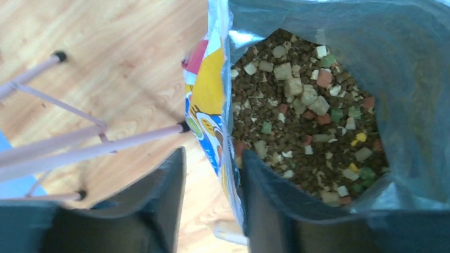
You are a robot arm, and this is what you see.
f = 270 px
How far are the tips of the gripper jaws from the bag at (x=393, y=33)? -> approx 145 mm
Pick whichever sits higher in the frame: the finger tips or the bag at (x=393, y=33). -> the bag at (x=393, y=33)
